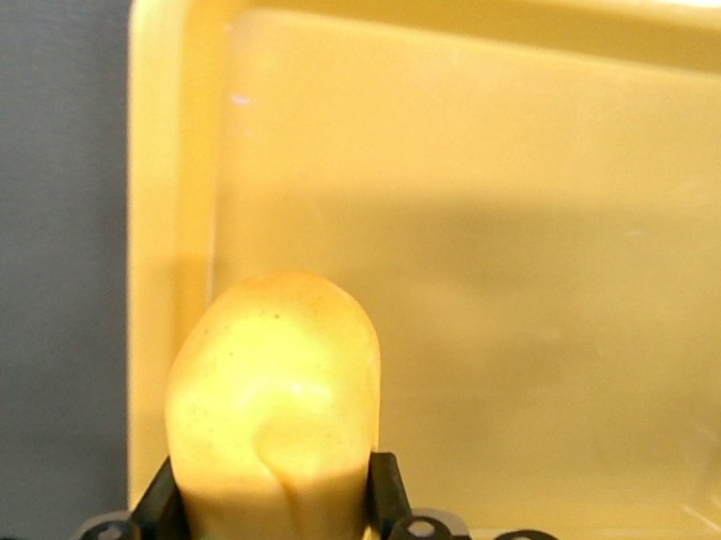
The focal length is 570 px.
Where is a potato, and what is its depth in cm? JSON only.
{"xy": [273, 427], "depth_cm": 13.3}
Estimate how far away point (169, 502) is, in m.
0.14
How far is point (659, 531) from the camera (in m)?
0.28
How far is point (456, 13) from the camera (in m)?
0.18
